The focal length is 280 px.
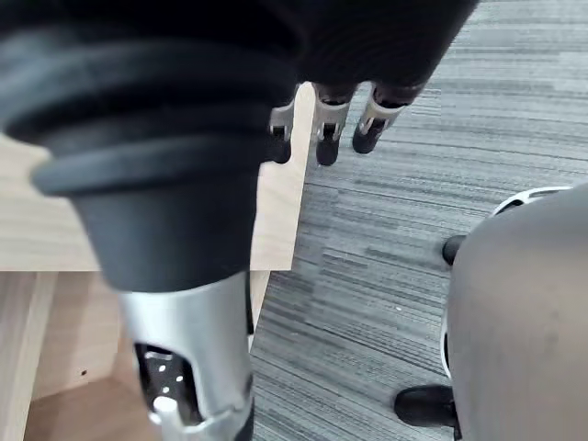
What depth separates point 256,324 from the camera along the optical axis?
0.693m

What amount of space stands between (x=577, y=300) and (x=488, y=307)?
4.2 centimetres

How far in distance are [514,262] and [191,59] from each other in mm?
185

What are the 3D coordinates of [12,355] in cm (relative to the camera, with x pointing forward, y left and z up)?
(25.8, 26.2, -11.9)

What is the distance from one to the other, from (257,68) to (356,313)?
60.7cm

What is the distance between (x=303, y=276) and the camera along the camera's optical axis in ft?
2.158

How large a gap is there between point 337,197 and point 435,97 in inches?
11.37

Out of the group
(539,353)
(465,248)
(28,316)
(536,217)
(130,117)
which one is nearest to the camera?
(130,117)

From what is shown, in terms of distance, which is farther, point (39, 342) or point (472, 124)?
point (472, 124)

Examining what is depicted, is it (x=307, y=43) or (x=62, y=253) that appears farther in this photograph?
(x=62, y=253)

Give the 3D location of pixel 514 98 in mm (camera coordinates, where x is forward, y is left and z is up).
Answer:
(522, -440, 255)

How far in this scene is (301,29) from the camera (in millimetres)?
56

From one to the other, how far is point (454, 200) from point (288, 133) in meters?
0.523

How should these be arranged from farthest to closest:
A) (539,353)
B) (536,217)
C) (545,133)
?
(545,133) > (536,217) > (539,353)

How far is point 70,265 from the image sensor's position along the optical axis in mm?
212

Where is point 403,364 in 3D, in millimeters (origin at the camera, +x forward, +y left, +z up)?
(551, -236, -266)

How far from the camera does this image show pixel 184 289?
60 millimetres

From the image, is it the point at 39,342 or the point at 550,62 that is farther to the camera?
the point at 550,62

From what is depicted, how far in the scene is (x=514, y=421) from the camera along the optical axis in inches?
5.23

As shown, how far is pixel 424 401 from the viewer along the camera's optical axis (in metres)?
0.511

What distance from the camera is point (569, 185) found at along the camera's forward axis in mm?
476

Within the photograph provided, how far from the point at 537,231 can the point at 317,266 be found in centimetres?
50.6

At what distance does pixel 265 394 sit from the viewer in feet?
2.164
